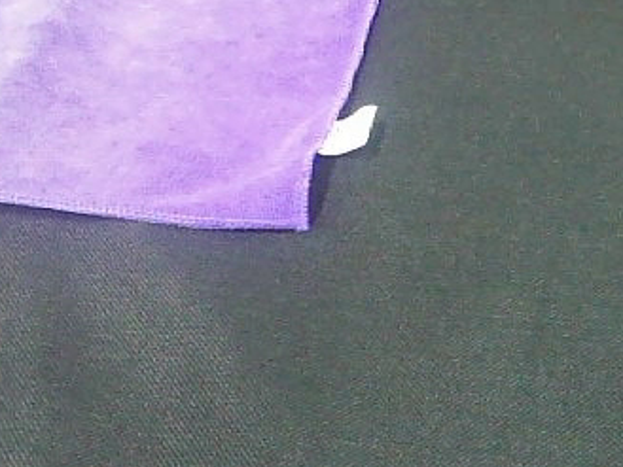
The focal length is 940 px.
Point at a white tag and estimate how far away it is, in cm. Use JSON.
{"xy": [353, 131], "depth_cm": 45.0}
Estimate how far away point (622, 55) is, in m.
0.46
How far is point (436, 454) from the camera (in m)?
0.35
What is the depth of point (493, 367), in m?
0.37
